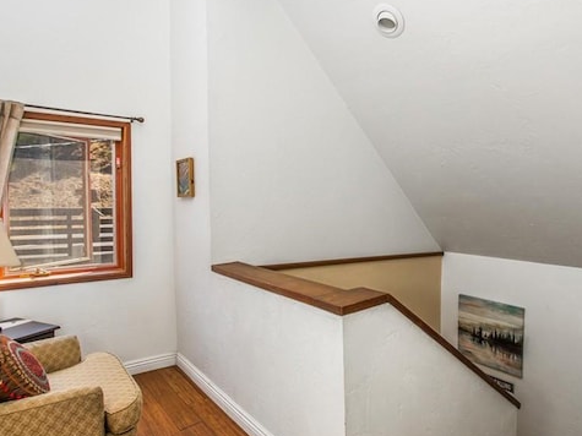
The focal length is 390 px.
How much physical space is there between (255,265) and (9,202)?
5.69 ft

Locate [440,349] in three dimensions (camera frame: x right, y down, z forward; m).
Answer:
(0.78, 0.68, 1.96)

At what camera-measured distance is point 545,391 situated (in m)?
3.20

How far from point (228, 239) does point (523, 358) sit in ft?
9.32

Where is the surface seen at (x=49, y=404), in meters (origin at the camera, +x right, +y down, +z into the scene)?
(-0.96, 0.74, 1.66)

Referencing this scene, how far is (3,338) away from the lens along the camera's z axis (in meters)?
1.75

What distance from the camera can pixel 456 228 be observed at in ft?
11.5

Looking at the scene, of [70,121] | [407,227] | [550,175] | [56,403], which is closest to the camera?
[56,403]

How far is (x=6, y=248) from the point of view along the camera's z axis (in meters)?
2.34

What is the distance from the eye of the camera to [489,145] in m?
2.48

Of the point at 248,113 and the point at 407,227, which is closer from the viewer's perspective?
the point at 248,113

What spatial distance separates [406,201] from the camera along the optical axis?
3592 mm

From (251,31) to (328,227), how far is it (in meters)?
1.59

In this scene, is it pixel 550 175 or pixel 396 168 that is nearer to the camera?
pixel 550 175

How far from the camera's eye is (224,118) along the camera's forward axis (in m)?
2.63

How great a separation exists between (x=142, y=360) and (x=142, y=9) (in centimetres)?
277

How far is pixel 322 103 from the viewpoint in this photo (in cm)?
305

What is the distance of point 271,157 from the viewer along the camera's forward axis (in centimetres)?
284

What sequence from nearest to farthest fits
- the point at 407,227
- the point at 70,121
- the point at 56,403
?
1. the point at 56,403
2. the point at 70,121
3. the point at 407,227

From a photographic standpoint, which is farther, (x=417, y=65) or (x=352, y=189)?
(x=352, y=189)

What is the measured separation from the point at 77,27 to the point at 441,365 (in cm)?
330

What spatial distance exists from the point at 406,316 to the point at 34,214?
2.65 m

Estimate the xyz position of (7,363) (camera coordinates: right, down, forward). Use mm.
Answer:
(-1118, 575, 1661)
